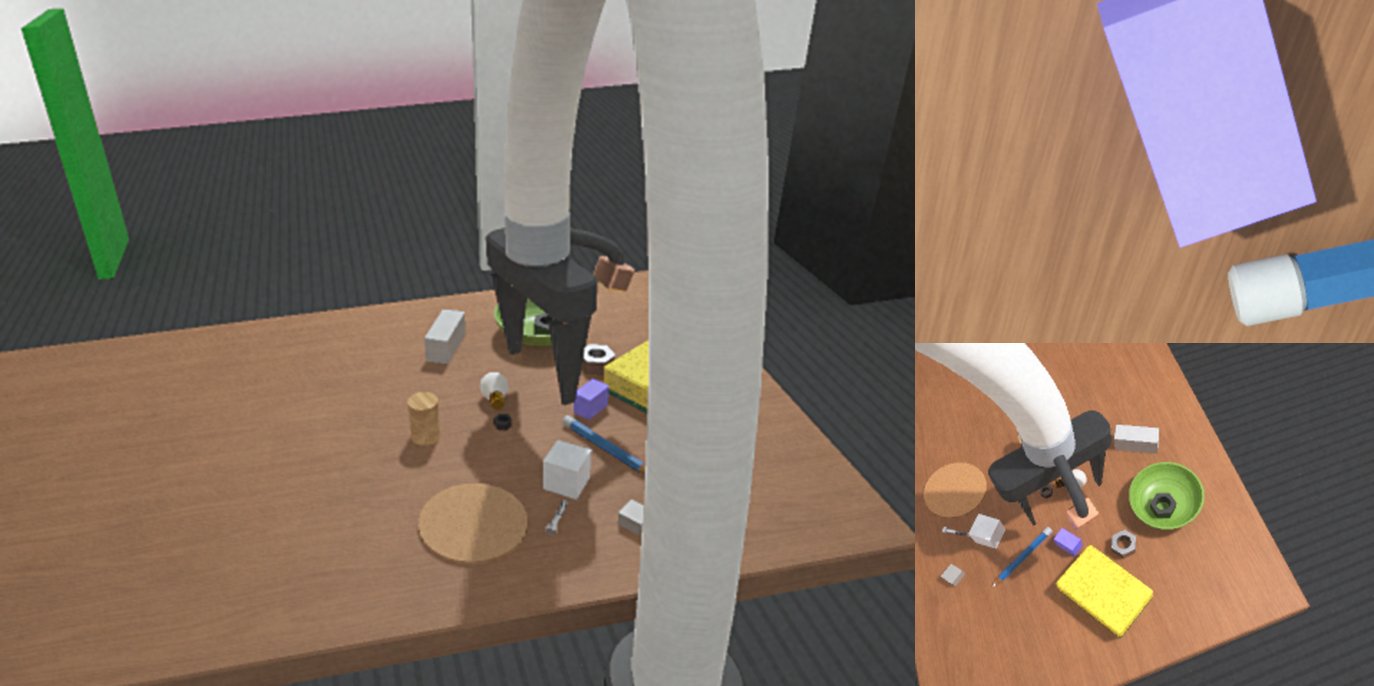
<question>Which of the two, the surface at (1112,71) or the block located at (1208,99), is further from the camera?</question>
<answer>The surface at (1112,71) is the more distant one.</answer>
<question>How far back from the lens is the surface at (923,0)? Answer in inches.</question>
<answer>I'd say 5 inches.</answer>
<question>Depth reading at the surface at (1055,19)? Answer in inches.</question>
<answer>That's 5 inches.</answer>
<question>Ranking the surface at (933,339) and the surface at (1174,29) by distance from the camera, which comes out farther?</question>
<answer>The farther one is the surface at (933,339).</answer>
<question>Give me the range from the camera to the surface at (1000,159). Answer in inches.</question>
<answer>Close to 5 inches.</answer>
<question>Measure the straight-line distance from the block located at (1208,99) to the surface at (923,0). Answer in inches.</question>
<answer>Best guess: 2 inches.</answer>
